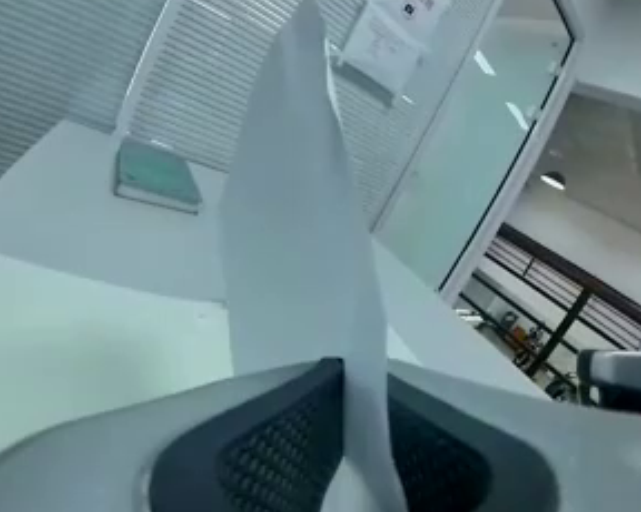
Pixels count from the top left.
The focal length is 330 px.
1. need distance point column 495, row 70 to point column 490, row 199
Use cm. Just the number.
80.6
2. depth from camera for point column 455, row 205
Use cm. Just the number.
176.5
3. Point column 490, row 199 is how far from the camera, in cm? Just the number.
190.1
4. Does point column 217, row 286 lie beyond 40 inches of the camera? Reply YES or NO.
NO
